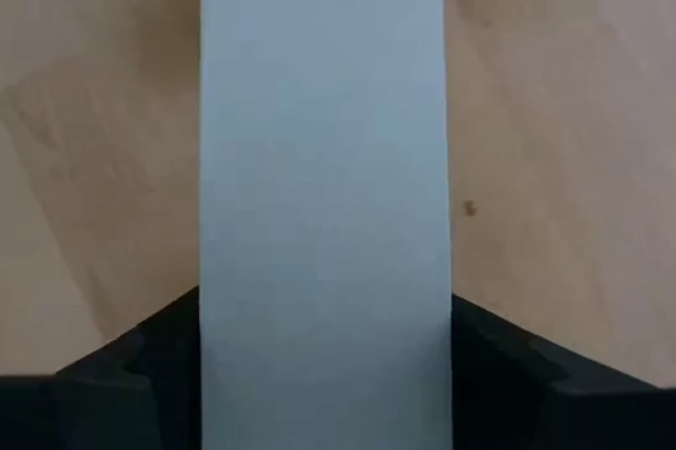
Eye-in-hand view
To be aimed dead at the white strip, I should move in my camera view up.
Along the camera's viewing axis, the white strip is 8.3 centimeters out.
